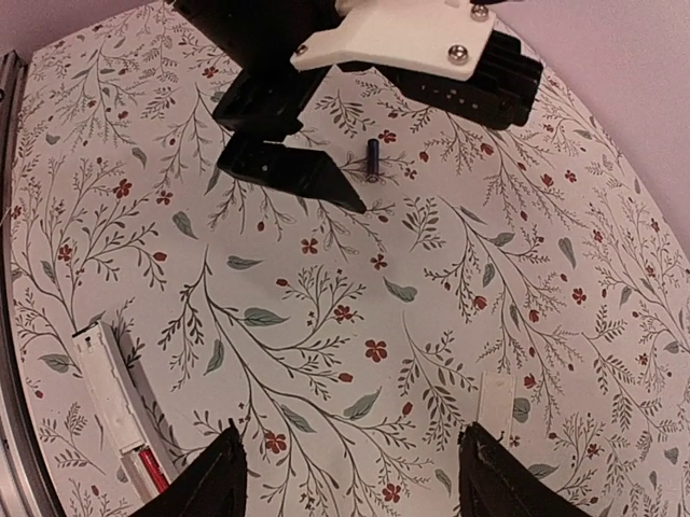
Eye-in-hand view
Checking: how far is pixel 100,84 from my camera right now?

33.0cm.

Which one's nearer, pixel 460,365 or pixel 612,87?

Pixel 460,365.

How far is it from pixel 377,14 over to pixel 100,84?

38.0cm.

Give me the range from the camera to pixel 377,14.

12.1cm.

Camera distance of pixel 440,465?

22.7cm.

